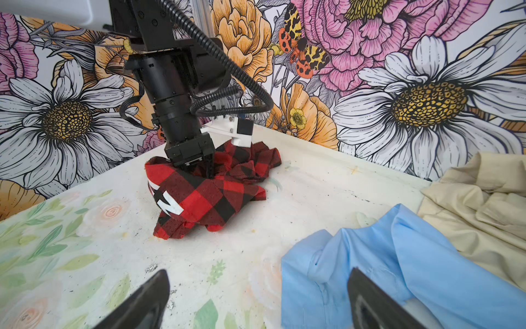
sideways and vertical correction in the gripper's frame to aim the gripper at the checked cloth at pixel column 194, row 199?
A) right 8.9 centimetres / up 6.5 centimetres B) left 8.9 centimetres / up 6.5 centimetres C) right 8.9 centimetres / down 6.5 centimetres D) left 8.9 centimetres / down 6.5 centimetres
D
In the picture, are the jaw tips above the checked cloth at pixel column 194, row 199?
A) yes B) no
B
